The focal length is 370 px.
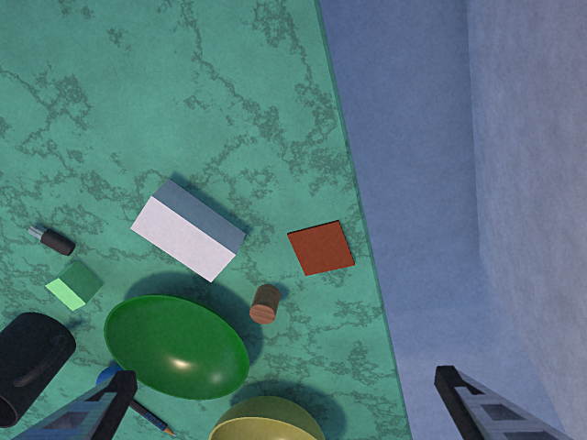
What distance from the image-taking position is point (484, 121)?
87.3cm

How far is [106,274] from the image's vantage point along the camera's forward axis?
432 millimetres

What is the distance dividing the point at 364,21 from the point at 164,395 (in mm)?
895

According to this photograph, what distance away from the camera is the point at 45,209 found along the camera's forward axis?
0.397m

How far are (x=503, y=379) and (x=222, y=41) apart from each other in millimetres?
1624

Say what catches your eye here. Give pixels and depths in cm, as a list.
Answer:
- plug [52,239]: 40.2 cm
- cylinder [265,304]: 37.8 cm
- mug [27,354]: 44.1 cm
- block [188,230]: 33.8 cm
- tile [321,247]: 36.7 cm
- bowl [177,346]: 47.2 cm

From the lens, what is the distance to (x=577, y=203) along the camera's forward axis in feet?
1.674

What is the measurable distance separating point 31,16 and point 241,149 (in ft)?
0.643

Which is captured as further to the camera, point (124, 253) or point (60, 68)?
point (124, 253)

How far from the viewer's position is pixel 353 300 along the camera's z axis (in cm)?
40.0

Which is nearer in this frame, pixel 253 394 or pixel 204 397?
pixel 204 397

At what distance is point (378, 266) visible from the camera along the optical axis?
1.253 metres

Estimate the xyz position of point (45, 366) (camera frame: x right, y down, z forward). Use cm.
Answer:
(-28.0, 16.5, 42.0)

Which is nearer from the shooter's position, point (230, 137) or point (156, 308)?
point (230, 137)

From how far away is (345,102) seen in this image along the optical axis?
3.286 feet

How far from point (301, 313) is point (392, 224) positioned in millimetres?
809

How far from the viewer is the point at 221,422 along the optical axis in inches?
17.88

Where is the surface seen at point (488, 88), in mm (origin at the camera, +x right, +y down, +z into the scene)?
(422, -285, 804)
